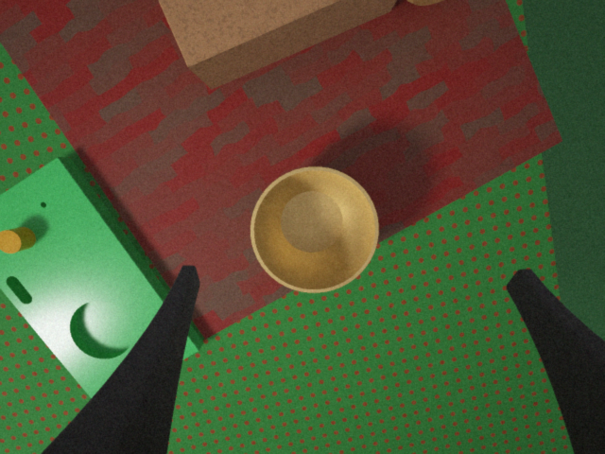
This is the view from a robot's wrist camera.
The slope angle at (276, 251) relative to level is 60 deg.
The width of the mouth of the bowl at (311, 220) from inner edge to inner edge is 79 mm.
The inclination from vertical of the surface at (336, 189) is 36 deg.
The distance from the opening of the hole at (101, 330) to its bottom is 9 mm.
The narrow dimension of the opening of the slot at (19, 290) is 10 mm.
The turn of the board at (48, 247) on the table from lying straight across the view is 59 deg.
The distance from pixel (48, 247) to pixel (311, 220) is 197 mm.
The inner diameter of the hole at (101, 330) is 49 mm.
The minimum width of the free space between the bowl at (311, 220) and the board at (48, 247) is 92 mm.
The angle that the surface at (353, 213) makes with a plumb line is 35 deg.
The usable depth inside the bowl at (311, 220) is 38 mm.
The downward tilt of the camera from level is 80 deg.
